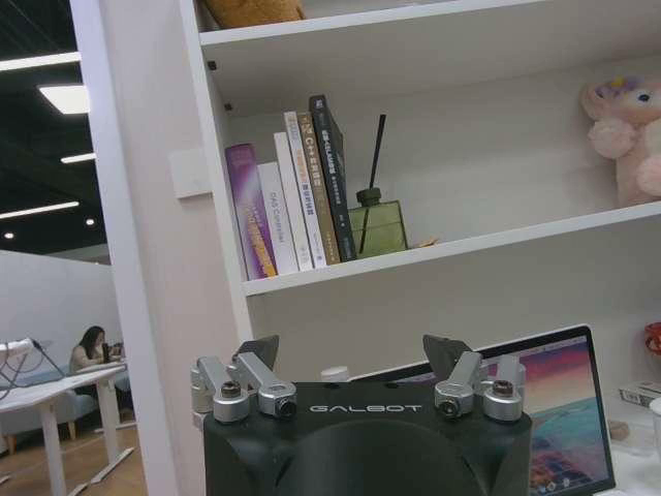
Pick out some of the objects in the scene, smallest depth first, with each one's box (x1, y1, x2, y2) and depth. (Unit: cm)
1. laptop: [350, 326, 616, 496], 47.9 cm
2. white table: [604, 398, 661, 496], 52.3 cm
3. white book: [284, 112, 326, 268], 59.2 cm
4. white book: [257, 162, 298, 275], 59.5 cm
5. white book: [274, 132, 313, 271], 59.6 cm
6. purple book: [225, 144, 277, 280], 59.8 cm
7. brown book: [298, 113, 341, 265], 60.0 cm
8. black book: [309, 95, 356, 261], 60.8 cm
9. green glass bottle: [349, 188, 408, 258], 66.7 cm
10. small white box: [619, 381, 661, 407], 72.4 cm
11. pink plush toy: [581, 78, 661, 207], 76.4 cm
12. white table: [0, 365, 134, 496], 264.8 cm

